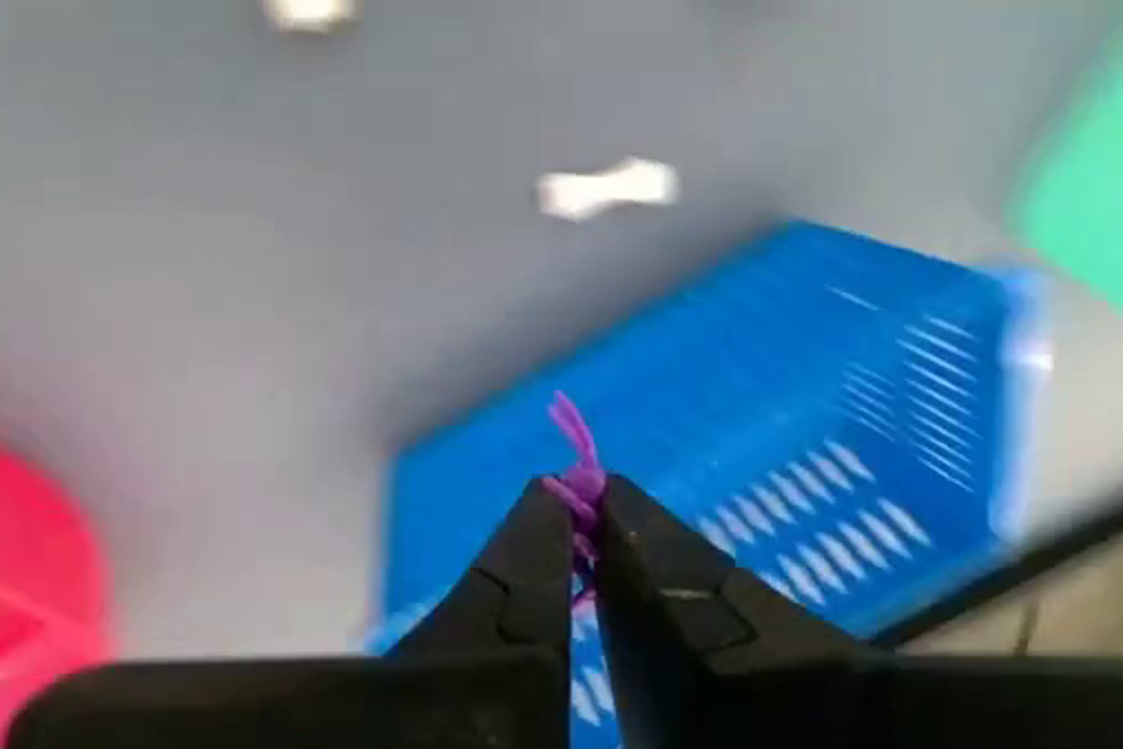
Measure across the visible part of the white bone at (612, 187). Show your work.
Physical span ≈ 3.3 cm
Edges: (539, 202), (674, 175)
Apparent span = √((674 - 539)² + (202 - 175)²) = 138 px
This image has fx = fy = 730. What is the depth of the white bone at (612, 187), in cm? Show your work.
Depth = focal length × physical span / apparent span = 730 × 3.3 / 138 = 17.5 cm
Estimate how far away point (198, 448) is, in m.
0.172
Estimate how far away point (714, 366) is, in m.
0.152
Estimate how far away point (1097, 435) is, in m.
0.309
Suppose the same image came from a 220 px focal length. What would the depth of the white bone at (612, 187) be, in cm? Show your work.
Depth = focal length × physical span / apparent span = 220 × 3.3 / 138 = 5.3 cm
